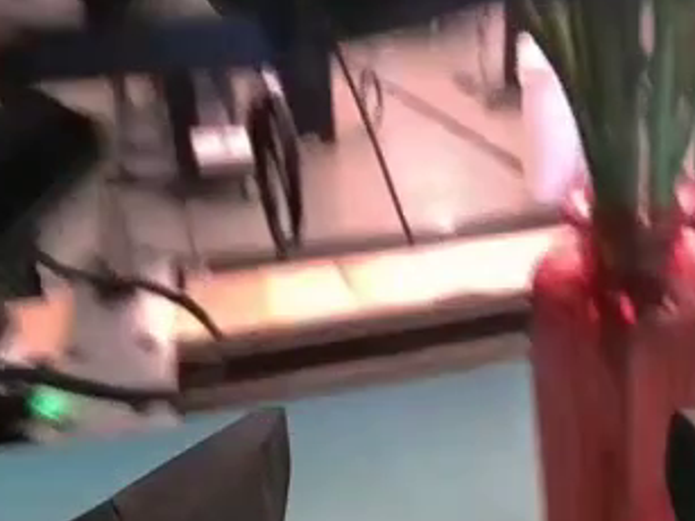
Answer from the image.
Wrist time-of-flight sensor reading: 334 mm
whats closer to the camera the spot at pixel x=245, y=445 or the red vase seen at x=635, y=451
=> spot at pixel x=245, y=445
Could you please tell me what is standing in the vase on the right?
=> Long green plant stems or leaves are standing in the vase.
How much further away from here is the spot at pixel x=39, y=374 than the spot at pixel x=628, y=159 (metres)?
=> 0.141
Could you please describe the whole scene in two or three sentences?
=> The photo is a blurry indoor view over a light blue surface, with a red vase of green stems on the right and dark gripper fingers at the bottom edge. On the left are dark cables, a pale object and a small green light. Beyond a brightly lit strip there is a pale tiled floor with dark, indistinct objects, including a wheel-like shape.
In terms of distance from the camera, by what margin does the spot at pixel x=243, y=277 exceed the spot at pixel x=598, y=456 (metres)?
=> 0.275
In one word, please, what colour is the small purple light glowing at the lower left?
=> Green
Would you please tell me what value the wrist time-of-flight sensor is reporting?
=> The wrist time-of-flight sensor is reporting 334 mm.
